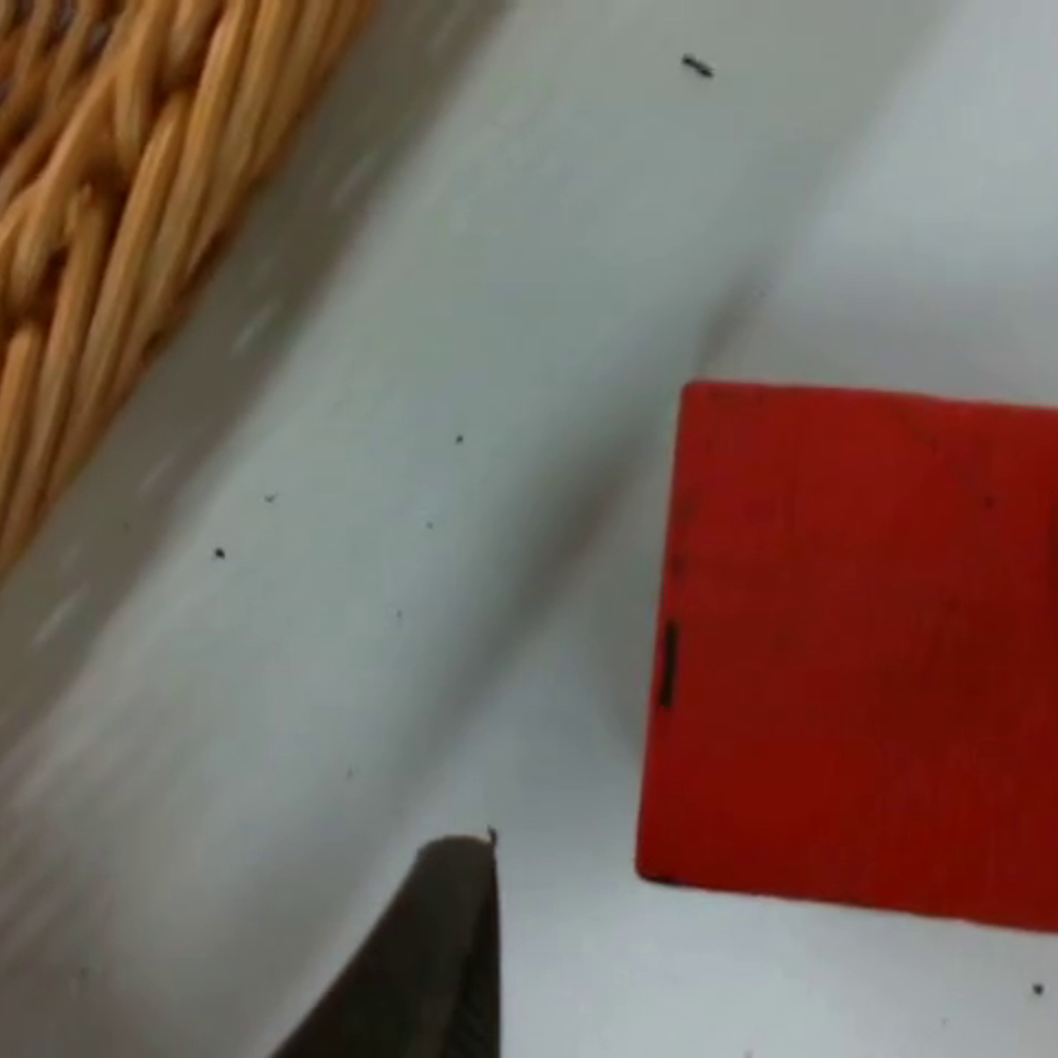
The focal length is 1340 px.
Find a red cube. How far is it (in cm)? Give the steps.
Location: (922, 662)
Opposite edges: (896, 911), (951, 403)
Apparent size = sqrt((951 - 896)**2 + (911 - 403)**2) = 511 px
Actual size ~ 4.7 cm
Depth = focal length * actual size / apparent size = 1340 * 4.7 / 511 = 12.3 cm
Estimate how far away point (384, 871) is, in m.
0.18
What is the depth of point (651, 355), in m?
0.18
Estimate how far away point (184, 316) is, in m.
0.18
